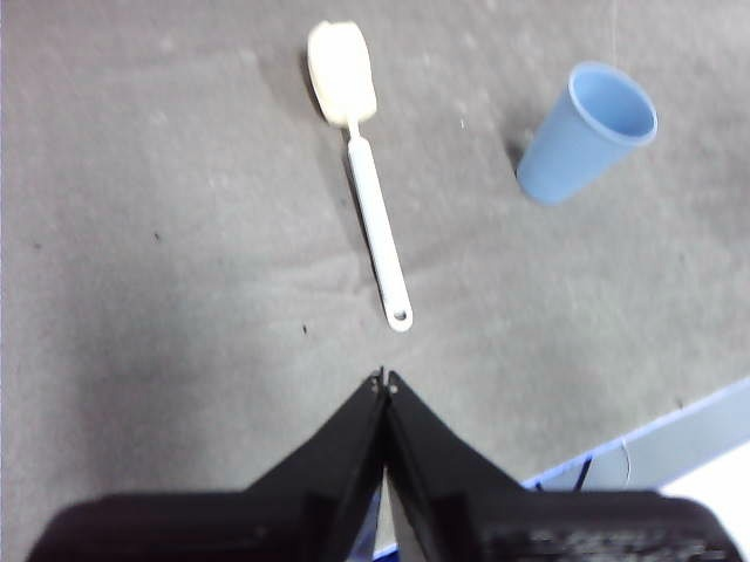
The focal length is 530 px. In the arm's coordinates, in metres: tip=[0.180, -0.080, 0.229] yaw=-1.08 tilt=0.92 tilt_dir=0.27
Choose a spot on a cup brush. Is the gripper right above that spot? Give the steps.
Cup brush: pixel (365, 187)
Going straight down, the gripper lands at: (280, 509)
Offset right in the image ~ 0.043 m
Offset up in the image ~ 0.240 m
Image right, in the arm's axes = (cos(yaw), sin(yaw)) = (cos(-1.08), sin(-1.08)) = (0.471, -0.882)
Image up, in the arm's axes = (-sin(yaw), cos(yaw)) = (0.882, 0.471)
Move = offset right * image right + offset up * image up = 0.043 * (0.471, -0.882) + 0.240 * (0.882, 0.471) = (0.232, 0.075) m
Goal = tip + move = (0.180, -0.080) + (0.232, 0.075) = (0.412, -0.005) m
Distance to move = sqrt(0.232**2 + 0.075**2) = 0.244 m
Lined up (within 0.02 m)? 0.244 >= 0.02, so no
